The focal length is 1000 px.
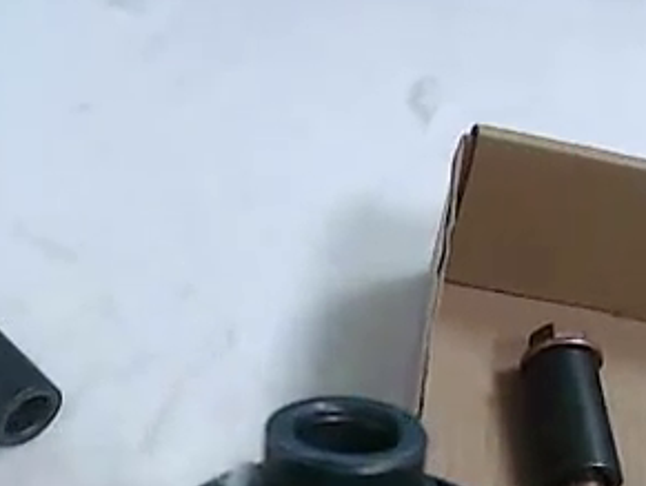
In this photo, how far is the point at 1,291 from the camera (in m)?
0.279

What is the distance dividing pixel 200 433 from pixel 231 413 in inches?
0.40

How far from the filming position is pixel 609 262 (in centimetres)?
29.5

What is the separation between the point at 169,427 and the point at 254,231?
7.7cm

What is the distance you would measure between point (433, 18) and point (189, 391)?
213 mm

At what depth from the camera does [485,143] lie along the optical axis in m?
0.274

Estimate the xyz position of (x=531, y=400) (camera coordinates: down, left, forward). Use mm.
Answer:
(43, -58, 271)

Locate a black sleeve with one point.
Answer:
(342, 464)

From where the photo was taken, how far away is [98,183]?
0.315 meters

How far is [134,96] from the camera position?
34.9 centimetres

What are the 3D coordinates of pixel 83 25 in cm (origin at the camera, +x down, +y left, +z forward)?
(-7.7, 8.5, 37.5)

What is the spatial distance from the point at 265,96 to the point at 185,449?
0.495ft

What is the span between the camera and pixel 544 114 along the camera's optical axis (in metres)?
0.376

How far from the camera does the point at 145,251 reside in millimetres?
296

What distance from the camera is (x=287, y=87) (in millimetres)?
363

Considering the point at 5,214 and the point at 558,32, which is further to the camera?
the point at 558,32

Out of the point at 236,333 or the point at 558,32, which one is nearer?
the point at 236,333
